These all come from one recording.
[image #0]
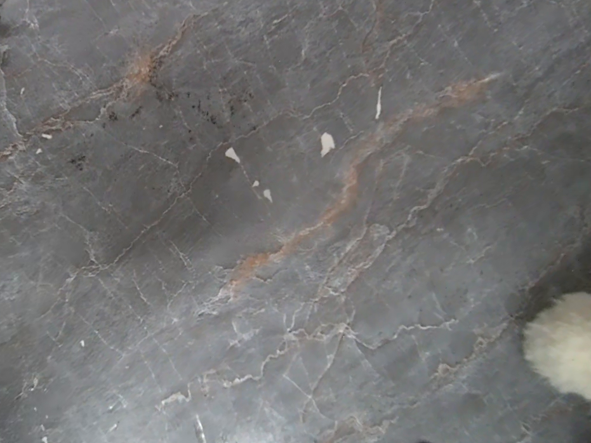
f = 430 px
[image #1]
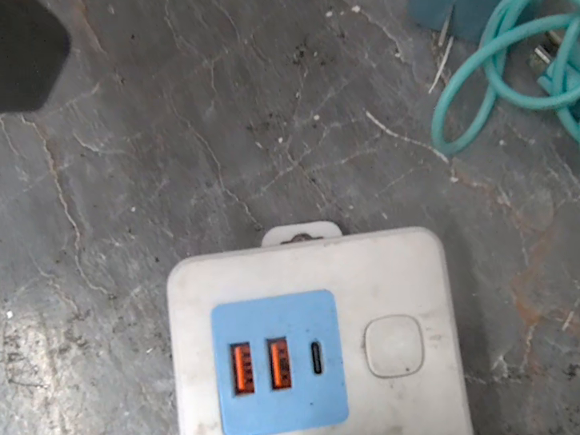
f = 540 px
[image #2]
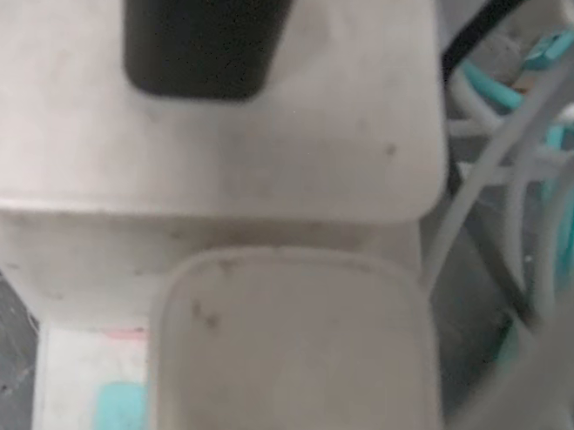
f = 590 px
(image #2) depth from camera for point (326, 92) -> 65 mm.
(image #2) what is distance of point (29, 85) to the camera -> 60 mm.
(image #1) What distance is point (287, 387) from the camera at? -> 139 mm.
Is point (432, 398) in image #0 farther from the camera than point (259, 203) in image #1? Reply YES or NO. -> YES.
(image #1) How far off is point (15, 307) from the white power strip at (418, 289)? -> 129 mm.
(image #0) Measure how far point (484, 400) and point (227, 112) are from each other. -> 184 mm.
